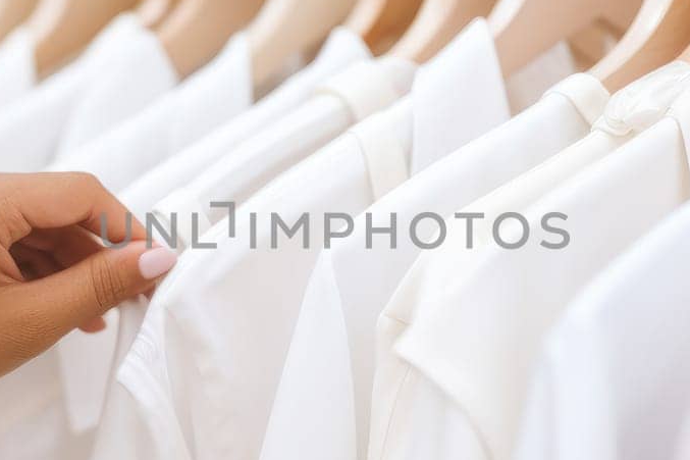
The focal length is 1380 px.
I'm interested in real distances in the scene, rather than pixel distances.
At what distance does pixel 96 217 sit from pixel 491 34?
0.23m

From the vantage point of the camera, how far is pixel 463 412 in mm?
512

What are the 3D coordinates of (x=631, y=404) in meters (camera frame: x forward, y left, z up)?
(0.50, -0.10, -0.06)

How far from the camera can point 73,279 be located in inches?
26.2

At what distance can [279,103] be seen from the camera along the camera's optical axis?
77 centimetres

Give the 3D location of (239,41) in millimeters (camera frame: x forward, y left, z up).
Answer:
(855, 66, 117)

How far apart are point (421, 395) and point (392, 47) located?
0.39m

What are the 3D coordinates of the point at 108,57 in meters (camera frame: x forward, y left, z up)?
(0.89, 0.15, 0.11)

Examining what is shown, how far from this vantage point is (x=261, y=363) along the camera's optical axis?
663 millimetres

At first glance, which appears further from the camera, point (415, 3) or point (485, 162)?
point (415, 3)

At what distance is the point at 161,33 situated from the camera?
922mm

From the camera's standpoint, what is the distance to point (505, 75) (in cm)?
77

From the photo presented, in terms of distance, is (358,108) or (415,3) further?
(415,3)

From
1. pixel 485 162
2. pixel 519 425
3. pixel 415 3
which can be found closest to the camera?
pixel 519 425

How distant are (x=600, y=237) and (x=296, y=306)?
0.57 ft

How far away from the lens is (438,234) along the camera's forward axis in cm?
61

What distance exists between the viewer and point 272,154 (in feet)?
2.32

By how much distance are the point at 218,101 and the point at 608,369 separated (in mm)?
412

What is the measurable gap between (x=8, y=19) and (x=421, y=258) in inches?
23.8

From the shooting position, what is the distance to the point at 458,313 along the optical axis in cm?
51

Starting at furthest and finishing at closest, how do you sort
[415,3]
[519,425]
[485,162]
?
[415,3], [485,162], [519,425]

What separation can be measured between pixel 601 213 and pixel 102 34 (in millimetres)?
508

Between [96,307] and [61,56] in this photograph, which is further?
[61,56]
